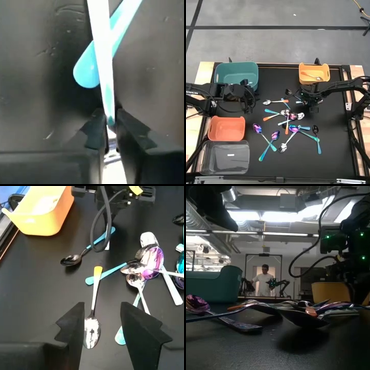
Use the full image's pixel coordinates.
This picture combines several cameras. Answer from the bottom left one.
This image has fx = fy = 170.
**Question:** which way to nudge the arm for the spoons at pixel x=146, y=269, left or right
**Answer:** Right.

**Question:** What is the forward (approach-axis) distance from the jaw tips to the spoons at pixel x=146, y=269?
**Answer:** 8.6 inches.

